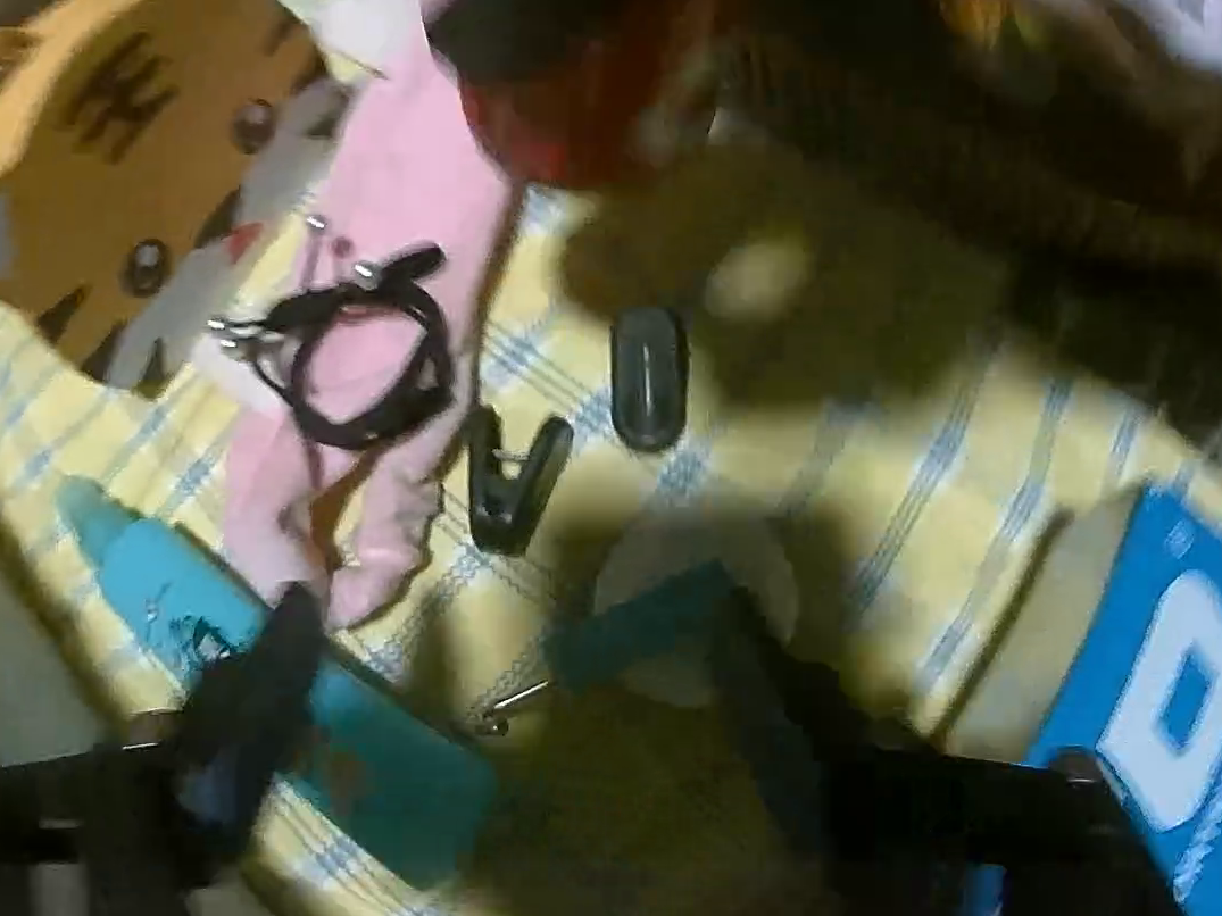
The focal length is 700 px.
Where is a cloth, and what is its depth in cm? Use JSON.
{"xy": [929, 472], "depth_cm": 17.0}
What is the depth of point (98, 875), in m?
0.052
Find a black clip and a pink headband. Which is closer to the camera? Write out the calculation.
Black clip: pixel (514, 483), depth ≈ 18.4 cm
Pink headband: pixel (395, 222), depth ≈ 21.7 cm
Depths: 18.4 < 21.7
Closer: black clip
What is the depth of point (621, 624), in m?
0.148
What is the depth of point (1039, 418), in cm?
16.7
